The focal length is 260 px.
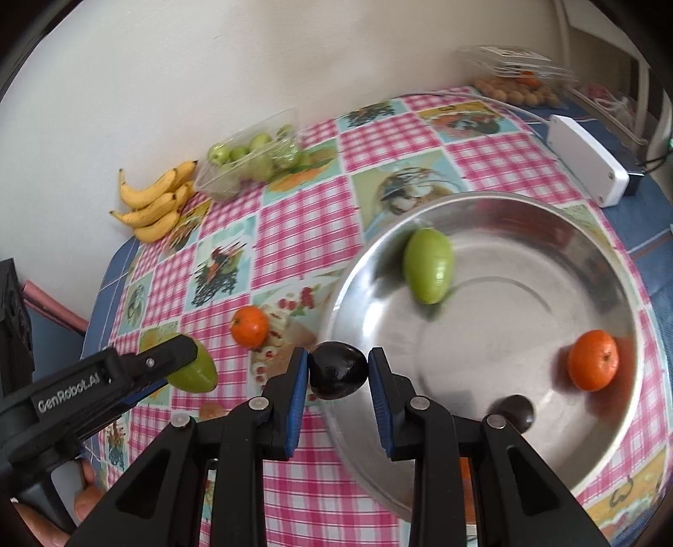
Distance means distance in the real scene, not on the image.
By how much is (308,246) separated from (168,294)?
238 mm

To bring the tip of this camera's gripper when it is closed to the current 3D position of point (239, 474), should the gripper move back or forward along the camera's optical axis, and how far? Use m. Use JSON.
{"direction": "back", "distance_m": 0.081}

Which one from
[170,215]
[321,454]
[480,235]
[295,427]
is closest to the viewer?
[295,427]

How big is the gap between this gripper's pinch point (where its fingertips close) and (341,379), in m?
0.021

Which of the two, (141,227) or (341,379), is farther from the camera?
(141,227)

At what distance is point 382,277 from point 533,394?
14.1 cm

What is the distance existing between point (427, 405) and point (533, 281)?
149 mm

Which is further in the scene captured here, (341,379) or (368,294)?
(368,294)

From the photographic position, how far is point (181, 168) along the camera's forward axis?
1.335 ft

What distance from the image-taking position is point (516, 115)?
0.229 meters

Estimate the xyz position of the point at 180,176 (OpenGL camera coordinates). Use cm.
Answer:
(-30.9, 22.6, -41.3)

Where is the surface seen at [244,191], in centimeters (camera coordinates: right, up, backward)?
(-14.1, 15.2, -36.3)

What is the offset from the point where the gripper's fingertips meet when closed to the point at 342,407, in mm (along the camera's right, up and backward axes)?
(3, -37, -19)

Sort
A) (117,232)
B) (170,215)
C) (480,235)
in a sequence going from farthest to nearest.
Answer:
(117,232), (170,215), (480,235)

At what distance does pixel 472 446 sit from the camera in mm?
62

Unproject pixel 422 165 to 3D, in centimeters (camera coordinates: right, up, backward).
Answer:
(9.5, 13.4, -24.7)

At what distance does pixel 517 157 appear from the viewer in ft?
0.670

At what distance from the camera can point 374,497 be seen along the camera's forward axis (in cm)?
10.8

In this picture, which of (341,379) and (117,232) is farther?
(117,232)

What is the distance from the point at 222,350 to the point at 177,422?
189 mm

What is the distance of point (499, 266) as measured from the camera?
169 millimetres

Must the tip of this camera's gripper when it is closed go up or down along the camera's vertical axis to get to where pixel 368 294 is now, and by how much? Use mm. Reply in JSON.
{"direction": "up", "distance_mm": 32}

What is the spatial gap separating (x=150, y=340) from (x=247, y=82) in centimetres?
44.5

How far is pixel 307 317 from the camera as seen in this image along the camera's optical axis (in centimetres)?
21.8

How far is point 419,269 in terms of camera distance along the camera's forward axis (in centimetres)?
16.5

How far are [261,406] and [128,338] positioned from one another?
1.397ft

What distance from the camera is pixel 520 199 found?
151 millimetres
